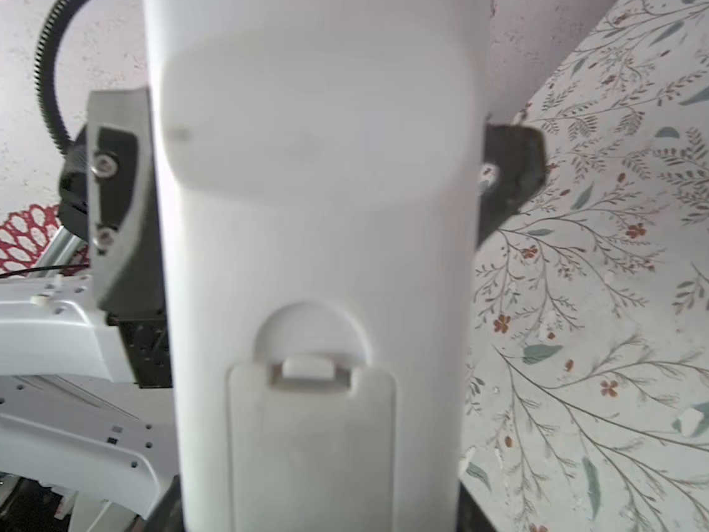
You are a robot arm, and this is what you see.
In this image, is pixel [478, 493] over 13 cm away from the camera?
yes
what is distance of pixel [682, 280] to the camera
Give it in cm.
roughly 31.1 cm
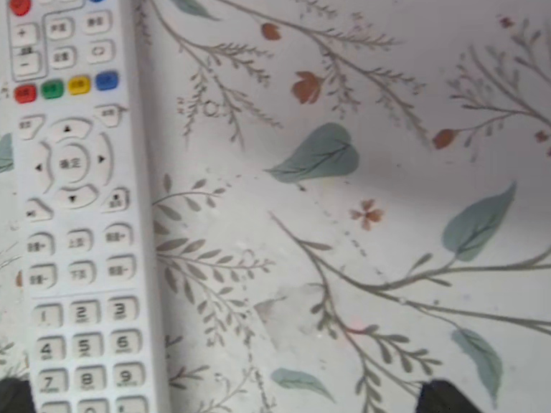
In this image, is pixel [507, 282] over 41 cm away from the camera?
no
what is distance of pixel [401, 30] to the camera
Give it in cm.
roughly 17.8 cm
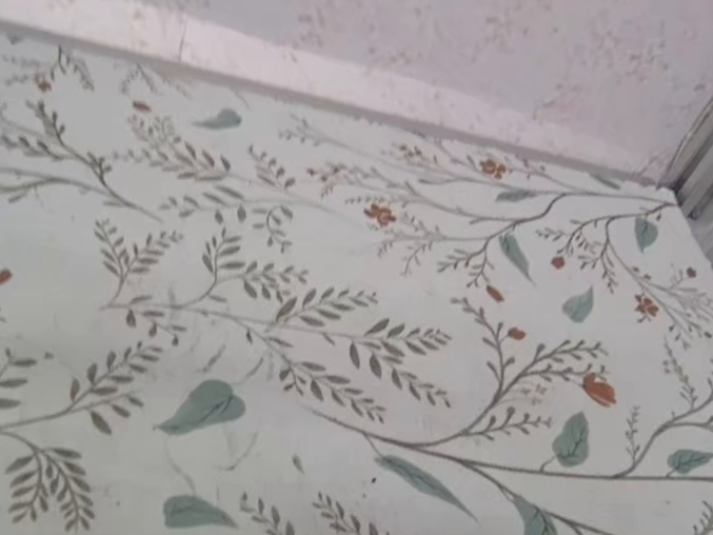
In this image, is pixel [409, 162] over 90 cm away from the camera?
no
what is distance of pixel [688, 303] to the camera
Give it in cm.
roughly 38.0 cm
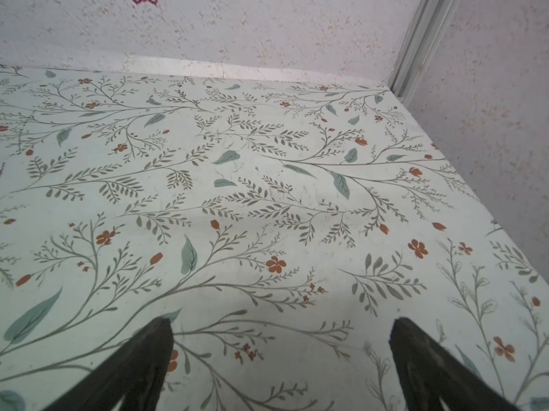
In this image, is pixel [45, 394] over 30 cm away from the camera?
no
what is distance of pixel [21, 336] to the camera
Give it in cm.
roughly 14.7 cm
